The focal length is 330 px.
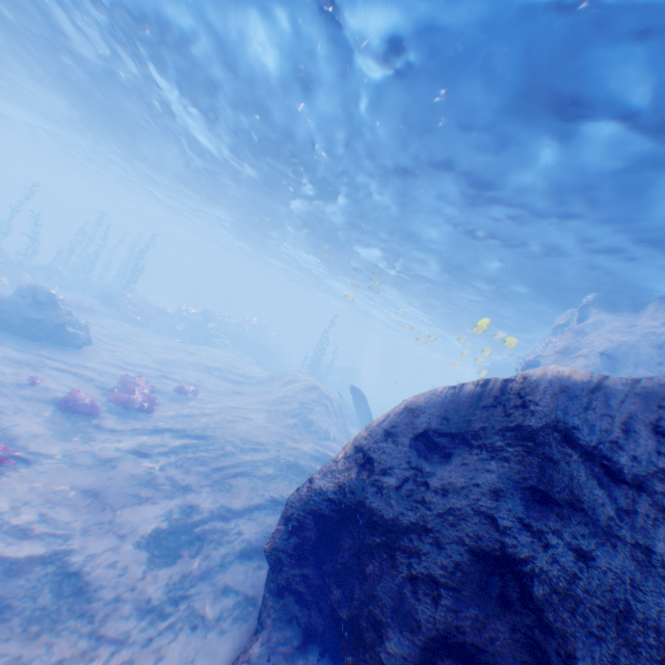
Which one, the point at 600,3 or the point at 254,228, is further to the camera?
the point at 254,228

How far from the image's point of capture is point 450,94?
8.55 m

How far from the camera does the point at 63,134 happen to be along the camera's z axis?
3086 cm

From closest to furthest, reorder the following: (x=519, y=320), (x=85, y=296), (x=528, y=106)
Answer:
(x=528, y=106) < (x=519, y=320) < (x=85, y=296)

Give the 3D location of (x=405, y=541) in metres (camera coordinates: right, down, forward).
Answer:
(0.86, 2.47, 3.92)

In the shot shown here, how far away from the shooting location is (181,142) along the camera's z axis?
19.9 metres

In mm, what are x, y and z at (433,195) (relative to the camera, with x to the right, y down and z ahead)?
(4023, -5426, 13203)

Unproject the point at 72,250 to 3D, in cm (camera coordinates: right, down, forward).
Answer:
(-2432, -762, 3106)

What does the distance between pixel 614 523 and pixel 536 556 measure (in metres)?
0.74

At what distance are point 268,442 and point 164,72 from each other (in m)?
15.2

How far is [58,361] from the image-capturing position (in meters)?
14.2

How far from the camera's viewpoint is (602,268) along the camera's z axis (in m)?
12.7

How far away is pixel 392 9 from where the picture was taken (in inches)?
285

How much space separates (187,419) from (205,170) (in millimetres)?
17847

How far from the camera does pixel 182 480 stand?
8.62 metres

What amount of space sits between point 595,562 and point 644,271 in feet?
43.2

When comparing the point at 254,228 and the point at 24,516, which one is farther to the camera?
the point at 254,228

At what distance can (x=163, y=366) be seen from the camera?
1948 centimetres

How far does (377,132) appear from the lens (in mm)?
11180

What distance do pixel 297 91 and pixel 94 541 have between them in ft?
43.9

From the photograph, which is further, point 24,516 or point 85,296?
point 85,296

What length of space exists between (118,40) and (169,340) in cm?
2107

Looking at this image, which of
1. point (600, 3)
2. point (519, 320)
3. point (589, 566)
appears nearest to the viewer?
point (589, 566)
